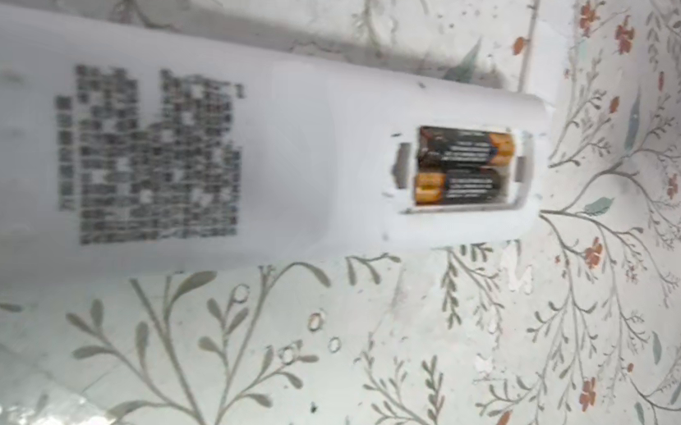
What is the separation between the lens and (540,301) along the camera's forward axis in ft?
0.831

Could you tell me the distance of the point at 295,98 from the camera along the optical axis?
13.1cm

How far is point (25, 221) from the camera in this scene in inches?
3.89

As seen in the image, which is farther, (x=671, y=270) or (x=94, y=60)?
(x=671, y=270)

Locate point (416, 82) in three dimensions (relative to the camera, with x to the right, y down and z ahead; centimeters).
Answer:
(2.0, -3.4, 15.8)

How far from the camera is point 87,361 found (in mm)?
125

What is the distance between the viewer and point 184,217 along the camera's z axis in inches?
4.62

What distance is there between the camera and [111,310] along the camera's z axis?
0.128 meters

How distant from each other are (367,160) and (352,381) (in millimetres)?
75

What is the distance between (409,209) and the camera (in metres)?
0.161

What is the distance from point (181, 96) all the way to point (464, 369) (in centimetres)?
15.8

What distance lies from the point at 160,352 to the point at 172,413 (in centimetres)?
1.7

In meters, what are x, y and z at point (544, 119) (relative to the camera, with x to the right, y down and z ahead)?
(0.068, -0.029, 0.194)

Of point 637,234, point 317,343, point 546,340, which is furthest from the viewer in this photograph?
point 637,234

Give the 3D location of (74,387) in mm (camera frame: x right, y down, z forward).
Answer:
(-63, 39, 124)

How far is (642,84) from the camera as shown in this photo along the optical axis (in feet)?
0.945

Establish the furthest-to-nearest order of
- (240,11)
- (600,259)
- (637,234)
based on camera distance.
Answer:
(637,234) > (600,259) > (240,11)

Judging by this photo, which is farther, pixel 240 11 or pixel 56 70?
pixel 240 11

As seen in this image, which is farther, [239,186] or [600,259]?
[600,259]

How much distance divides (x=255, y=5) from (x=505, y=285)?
0.150 meters

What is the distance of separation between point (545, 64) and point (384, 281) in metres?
0.112

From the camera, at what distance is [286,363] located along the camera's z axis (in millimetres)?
163

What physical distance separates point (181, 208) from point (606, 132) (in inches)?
8.80
